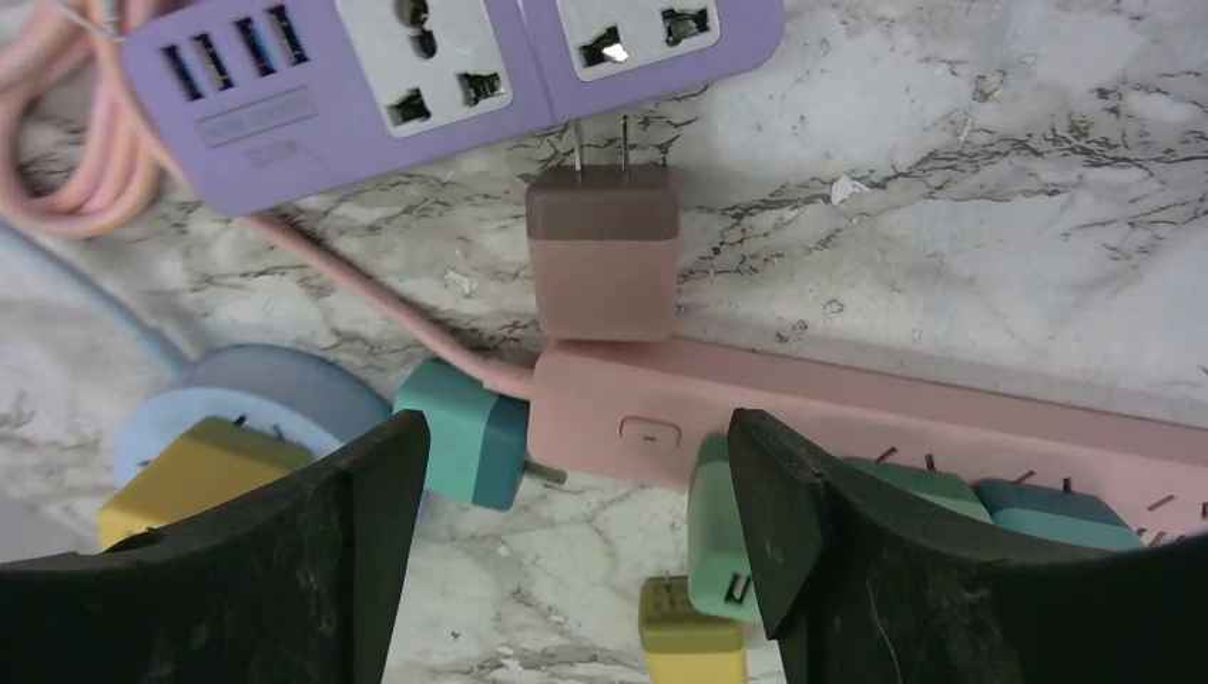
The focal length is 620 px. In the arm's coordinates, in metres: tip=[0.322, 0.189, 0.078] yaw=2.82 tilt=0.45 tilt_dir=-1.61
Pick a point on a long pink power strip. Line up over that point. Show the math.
Long pink power strip: pixel (631, 399)
Where the gripper would land: (599, 356)
Offset right in the image ≈ 0.010 m
Offset up in the image ≈ -0.014 m
Image right, in the arm's axes = (cos(yaw), sin(yaw)) = (cos(2.82), sin(2.82)) = (-0.949, 0.316)
Image up, in the arm's axes = (-sin(yaw), cos(yaw)) = (-0.316, -0.949)
Move = offset right * image right + offset up * image up = 0.010 * (-0.949, 0.316) + (-0.014) * (-0.316, -0.949) = (-0.005, 0.016) m
Goal = tip + move = (0.322, 0.189) + (-0.005, 0.016) = (0.317, 0.205) m
Length of the move = sqrt((-0.005)^2 + 0.016^2) = 0.017 m
Already lined up (within 0.02 m)? 0.017 < 0.02, so yes
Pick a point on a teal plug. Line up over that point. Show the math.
Teal plug: pixel (476, 416)
Where the gripper would land: (599, 356)
Offset right in the image ≈ -0.041 m
Offset up in the image ≈ -0.025 m
Image right, in the arm's axes = (cos(yaw), sin(yaw)) = (cos(2.82), sin(2.82)) = (-0.949, 0.316)
Image up, in the arm's axes = (-sin(yaw), cos(yaw)) = (-0.316, -0.949)
Move = offset right * image right + offset up * image up = -0.041 * (-0.949, 0.316) + (-0.025) * (-0.316, -0.949) = (0.047, 0.011) m
Goal = tip + move = (0.322, 0.189) + (0.047, 0.011) = (0.369, 0.200) m
Length of the move = sqrt(0.047^2 + 0.011^2) = 0.048 m
Already lined up (within 0.02 m)? 0.048 >= 0.02, so no
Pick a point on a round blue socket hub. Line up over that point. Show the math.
Round blue socket hub: pixel (262, 385)
Where the gripper would land: (599, 356)
Offset right in the image ≈ -0.115 m
Offset up in the image ≈ -0.019 m
Image right, in the arm's axes = (cos(yaw), sin(yaw)) = (cos(2.82), sin(2.82)) = (-0.949, 0.316)
Image up, in the arm's axes = (-sin(yaw), cos(yaw)) = (-0.316, -0.949)
Move = offset right * image right + offset up * image up = -0.115 * (-0.949, 0.316) + (-0.019) * (-0.316, -0.949) = (0.115, -0.018) m
Goal = tip + move = (0.322, 0.189) + (0.115, -0.018) = (0.437, 0.171) m
Length of the move = sqrt(0.115^2 + (-0.018)^2) = 0.116 m
Already lined up (within 0.02 m)? 0.116 >= 0.02, so no
